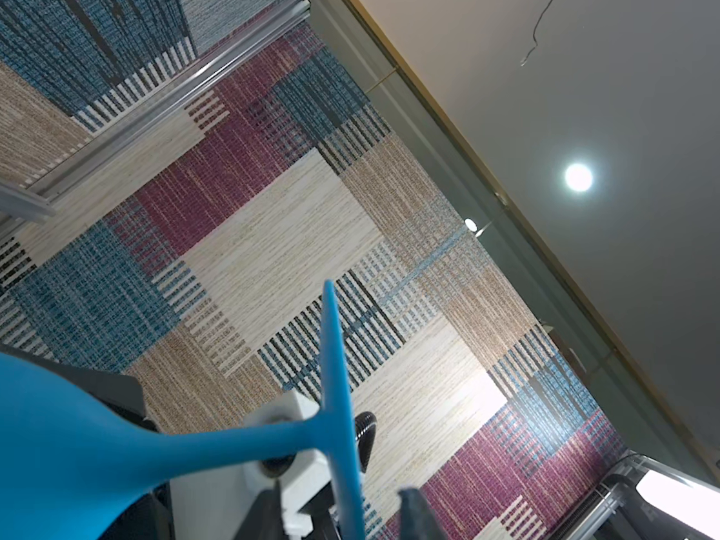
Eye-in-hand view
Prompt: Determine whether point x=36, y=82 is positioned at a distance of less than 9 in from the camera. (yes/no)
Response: no

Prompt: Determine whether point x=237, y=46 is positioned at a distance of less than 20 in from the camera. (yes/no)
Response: no

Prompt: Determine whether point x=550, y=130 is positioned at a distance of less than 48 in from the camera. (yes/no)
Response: no

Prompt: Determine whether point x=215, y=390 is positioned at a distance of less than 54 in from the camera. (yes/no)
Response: yes

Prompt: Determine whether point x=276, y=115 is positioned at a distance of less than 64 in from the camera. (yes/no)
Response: yes

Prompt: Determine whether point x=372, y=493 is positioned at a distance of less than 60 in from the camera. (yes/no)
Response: yes

